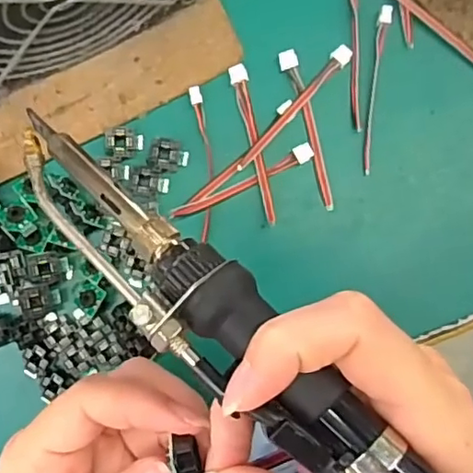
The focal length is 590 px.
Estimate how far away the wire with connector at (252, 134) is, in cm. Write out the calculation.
Opposite edges: (236, 64), (268, 224)
True size ≈ 7.7 cm
Size in the image = √((268 − 236)² + (224 − 64)²) = 163 px
Depth = focal length × true size / size in the image = 590 × 7.7 / 163 = 27.9 cm
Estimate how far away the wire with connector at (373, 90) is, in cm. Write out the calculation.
Opposite edges: (387, 4), (363, 173)
True size ≈ 7.9 cm
Size in the image = √((387 − 363)² + (173 − 4)²) = 171 px
Depth = focal length × true size / size in the image = 590 × 7.9 / 171 = 27.3 cm
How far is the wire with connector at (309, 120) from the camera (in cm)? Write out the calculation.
Opposite edges: (285, 50), (331, 210)
True size ≈ 7.9 cm
Size in the image = √((331 − 285)² + (210 − 50)²) = 166 px
Depth = focal length × true size / size in the image = 590 × 7.9 / 166 = 28.1 cm
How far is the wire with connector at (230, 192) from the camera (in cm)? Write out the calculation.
Opposite edges: (174, 217), (311, 149)
True size ≈ 7.3 cm
Size in the image = √((311 − 174)² + (217 − 149)²) = 153 px
Depth = focal length × true size / size in the image = 590 × 7.3 / 153 = 28.2 cm
